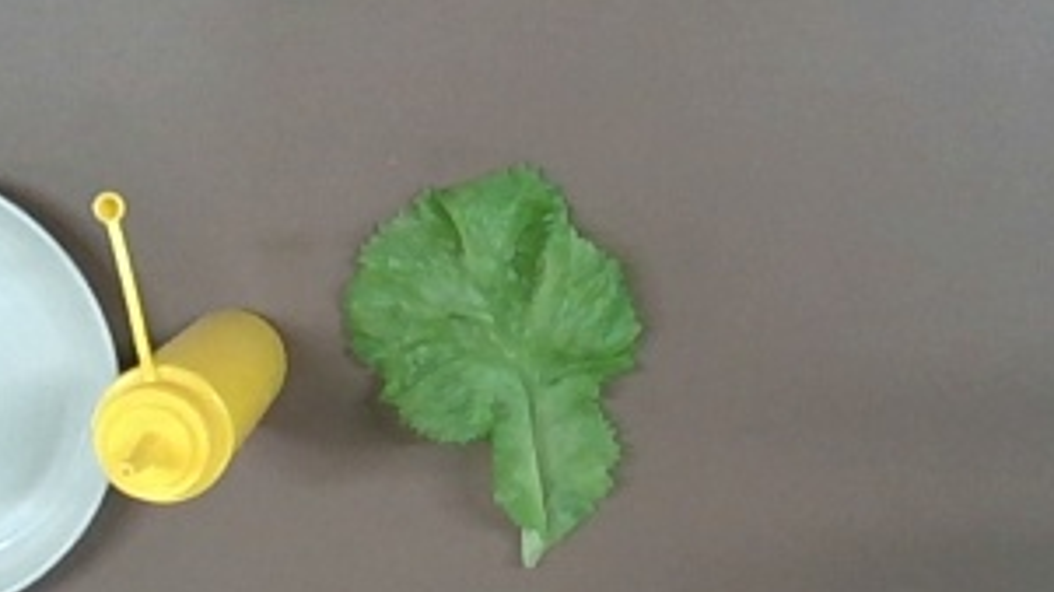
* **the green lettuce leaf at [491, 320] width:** 14 cm
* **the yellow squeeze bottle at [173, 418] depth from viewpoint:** 44 cm
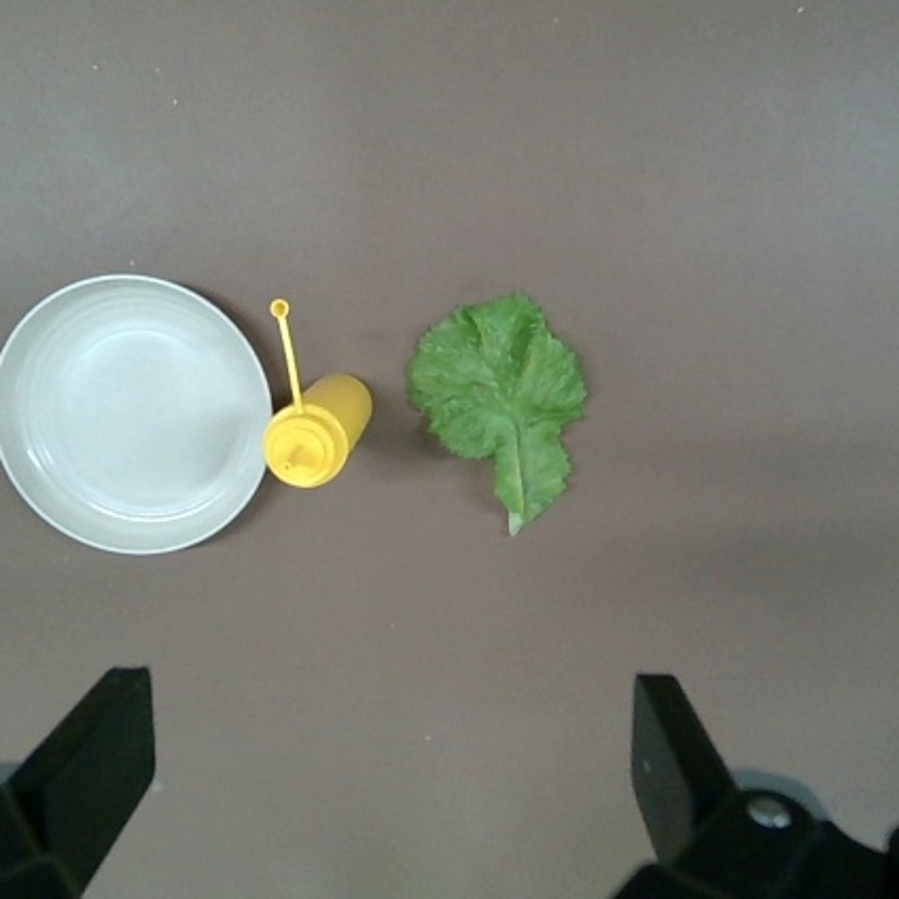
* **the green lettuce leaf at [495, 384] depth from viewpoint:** 57 cm
